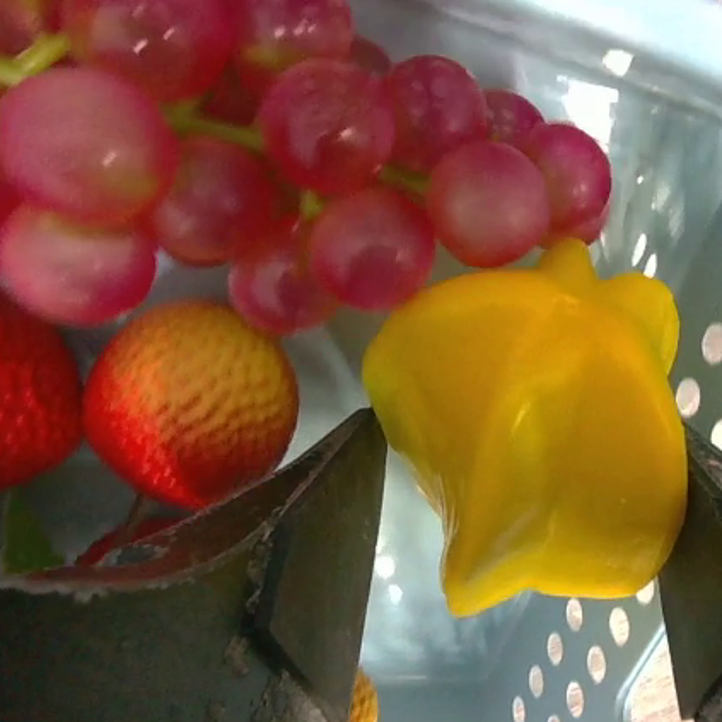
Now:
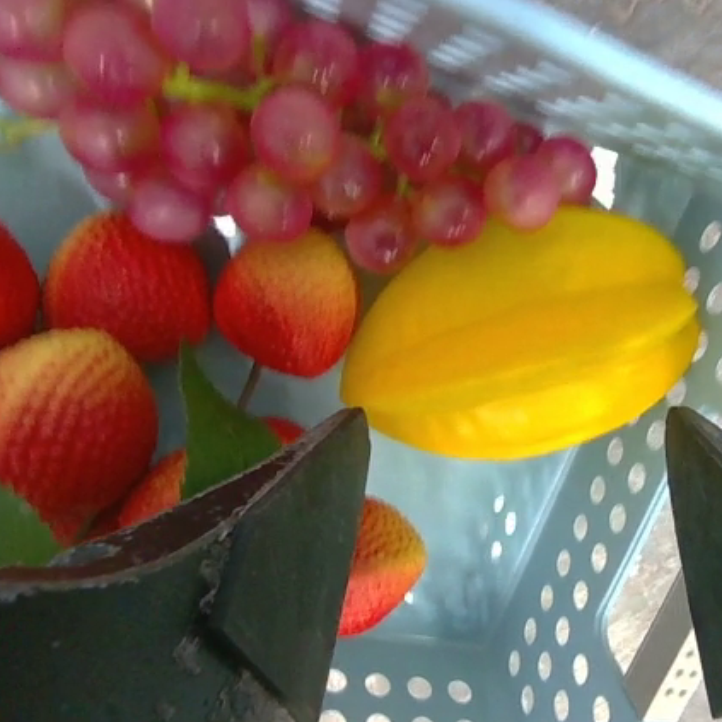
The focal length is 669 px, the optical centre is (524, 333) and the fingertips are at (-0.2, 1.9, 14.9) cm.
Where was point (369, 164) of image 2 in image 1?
[244, 175]
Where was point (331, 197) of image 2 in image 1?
[186, 233]
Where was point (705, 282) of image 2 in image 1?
out of view
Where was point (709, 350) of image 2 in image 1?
out of view
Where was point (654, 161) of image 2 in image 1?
[689, 107]
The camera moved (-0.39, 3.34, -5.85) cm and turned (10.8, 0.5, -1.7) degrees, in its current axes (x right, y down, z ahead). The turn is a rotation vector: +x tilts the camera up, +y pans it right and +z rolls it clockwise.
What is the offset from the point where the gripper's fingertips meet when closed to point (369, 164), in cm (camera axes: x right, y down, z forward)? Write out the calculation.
In image 1: (244, 175)
Lens distortion: small
Corrected for the turn = (244, 175) rotated by (-10.8, -0.5, 1.7) degrees = (248, 296)
Shift in y = 296 − 164 = 132 px
Pixels from centre = 296 − 333 = -37 px
Depth = (focal length × move down − pixels from centre × move ahead) ÷ shift = (669 × 3.34 − (-37) × (-5.85)) ÷ 132 = (2234.46 − 216.45) ÷ 132 = 2018.01 ÷ 132 = 15.3 cm
Right of the camera = (x − centre x) × depth ÷ focal length = (369 − 524) × 15.3 ÷ 669 = -3.5 cm
Down from the camera = (y − centre y) × depth ÷ focal length = (164 − 333) × 15.3 ÷ 669 = -3.9 cm
Offset = (right, down, depth) − fingertips = (-3.5, -3.9, 15.3) − (-0.2, 1.9, 14.9) = (-3.3, -5.8, 0.4) cm
Between the fingers? no
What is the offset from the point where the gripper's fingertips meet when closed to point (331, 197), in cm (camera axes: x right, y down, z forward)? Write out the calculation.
In image 1: (186, 233)
Lens distortion: small
Corrected for the turn = (186, 233) rotated by (-10.8, -0.5, 1.7) degrees = (184, 350)
Shift in y = 350 − 197 = 153 px
Pixels from centre = 350 − 333 = 17 px
Depth = (focal length × move down − pixels from centre × move ahead) ÷ shift = (669 × 3.34 − 17 × (-5.85)) ÷ 153 = (2234.46 − (-99.45)) ÷ 153 = 2333.91 ÷ 153 = 15.3 cm
Right of the camera = (x − centre x) × depth ÷ focal length = (331 − 524) × 15.3 ÷ 669 = -4.4 cm
Down from the camera = (y − centre y) × depth ÷ focal length = (197 − 333) × 15.3 ÷ 669 = -3.1 cm
Offset = (right, down, depth) − fingertips = (-4.4, -3.1, 15.3) − (-0.2, 1.9, 14.9) = (-4.2, -5.0, 0.4) cm
Between the fingers? no
